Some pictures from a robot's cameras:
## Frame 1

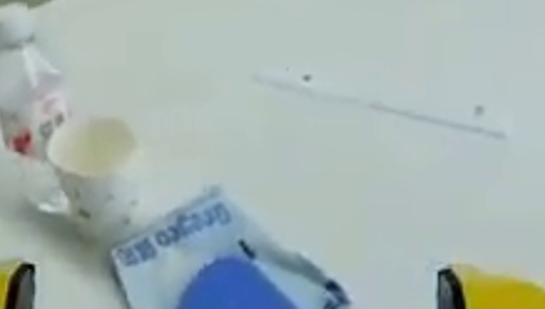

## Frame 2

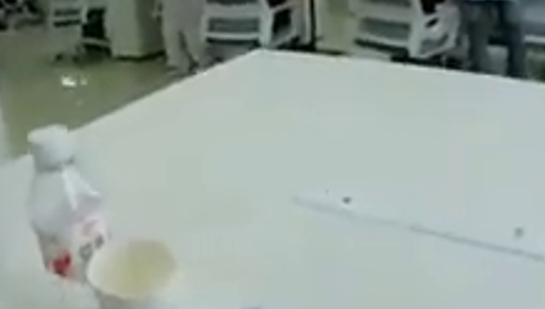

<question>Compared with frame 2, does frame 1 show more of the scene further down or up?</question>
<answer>Down.</answer>
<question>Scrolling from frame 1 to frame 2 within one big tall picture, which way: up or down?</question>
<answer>Up.</answer>
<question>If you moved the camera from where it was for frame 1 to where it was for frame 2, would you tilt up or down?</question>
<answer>Up.</answer>
